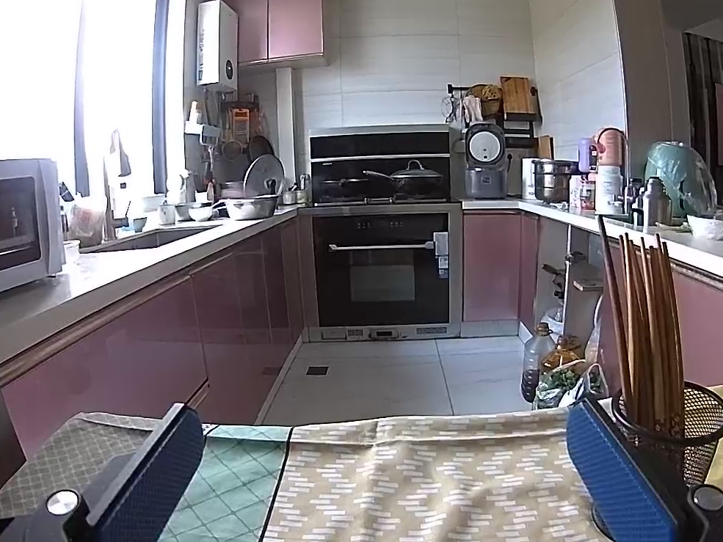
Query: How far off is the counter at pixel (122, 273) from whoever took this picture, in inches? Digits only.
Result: 32.3
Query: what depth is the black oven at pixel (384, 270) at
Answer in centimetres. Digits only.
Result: 256.8
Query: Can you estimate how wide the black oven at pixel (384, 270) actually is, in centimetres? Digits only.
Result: 82.5
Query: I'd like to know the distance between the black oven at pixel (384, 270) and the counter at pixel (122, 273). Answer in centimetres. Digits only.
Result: 183.0
